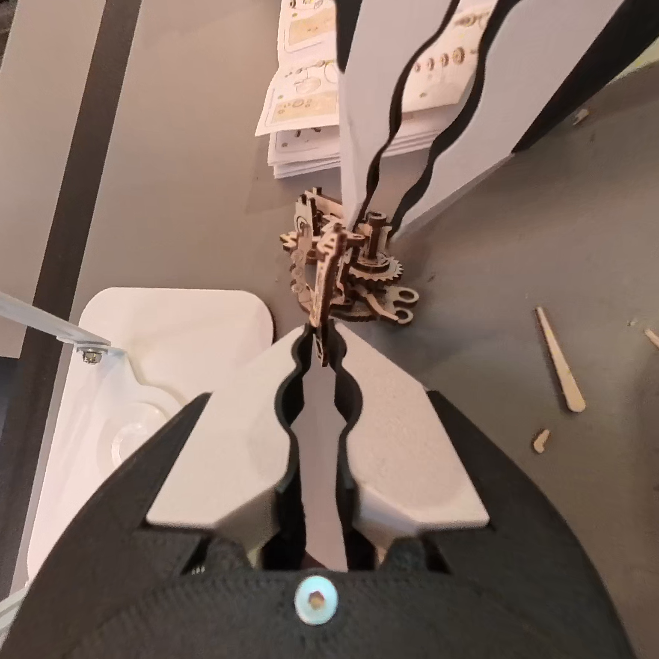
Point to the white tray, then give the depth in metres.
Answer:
[175,328], 0.240 metres

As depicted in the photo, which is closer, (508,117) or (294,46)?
(508,117)

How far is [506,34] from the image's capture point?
0.109 meters

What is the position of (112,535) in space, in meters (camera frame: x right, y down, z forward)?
(-0.039, 0.037, 0.057)

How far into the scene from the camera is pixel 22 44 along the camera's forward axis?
389 mm

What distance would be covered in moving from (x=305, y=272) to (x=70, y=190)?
0.918 ft

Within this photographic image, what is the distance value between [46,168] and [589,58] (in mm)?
409

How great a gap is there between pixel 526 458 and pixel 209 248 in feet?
0.772

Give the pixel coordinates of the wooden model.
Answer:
[335,270]

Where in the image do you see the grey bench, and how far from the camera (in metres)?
[530, 395], 0.173 metres

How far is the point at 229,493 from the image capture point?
65 millimetres

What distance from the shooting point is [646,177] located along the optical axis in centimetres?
18.4

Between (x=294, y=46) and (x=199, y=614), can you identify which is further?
(x=294, y=46)

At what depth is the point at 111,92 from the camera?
324 millimetres

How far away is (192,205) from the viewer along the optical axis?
26.6 cm

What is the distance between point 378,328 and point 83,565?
17.0 cm

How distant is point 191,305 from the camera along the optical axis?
0.791 ft

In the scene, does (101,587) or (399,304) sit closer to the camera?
(101,587)

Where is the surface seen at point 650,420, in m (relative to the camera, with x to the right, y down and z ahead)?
(0.145, 0.042, 0.157)

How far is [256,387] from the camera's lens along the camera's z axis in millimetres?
94
